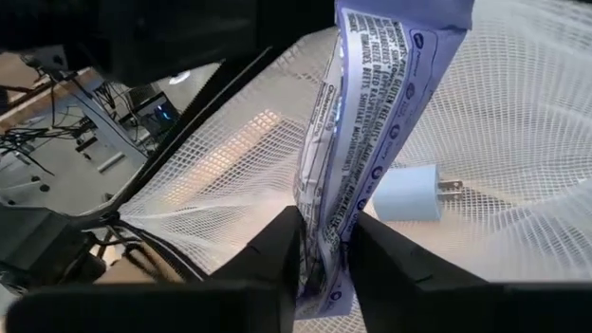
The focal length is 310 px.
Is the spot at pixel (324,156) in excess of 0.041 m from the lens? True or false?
True
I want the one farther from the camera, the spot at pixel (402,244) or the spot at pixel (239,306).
spot at pixel (402,244)
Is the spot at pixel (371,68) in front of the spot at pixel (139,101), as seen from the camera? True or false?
True
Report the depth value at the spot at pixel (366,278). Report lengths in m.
0.083
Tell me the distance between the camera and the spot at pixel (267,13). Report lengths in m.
0.106
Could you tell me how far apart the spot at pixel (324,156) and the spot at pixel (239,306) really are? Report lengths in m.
0.053
